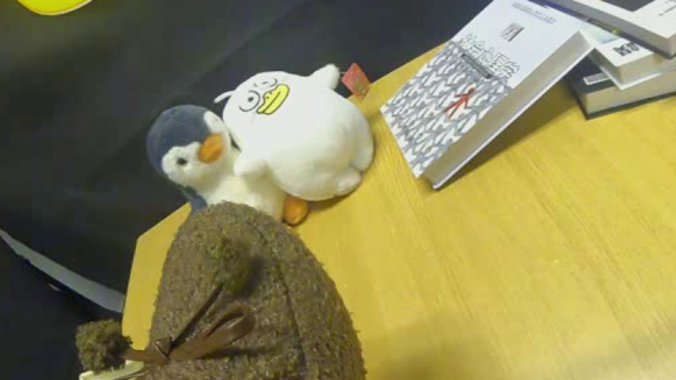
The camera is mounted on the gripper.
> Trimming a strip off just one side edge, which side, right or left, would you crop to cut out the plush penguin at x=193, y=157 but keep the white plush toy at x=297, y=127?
Left
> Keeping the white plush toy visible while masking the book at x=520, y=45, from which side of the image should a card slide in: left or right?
Right
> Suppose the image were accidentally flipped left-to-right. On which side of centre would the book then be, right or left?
Left
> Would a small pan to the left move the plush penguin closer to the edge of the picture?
No
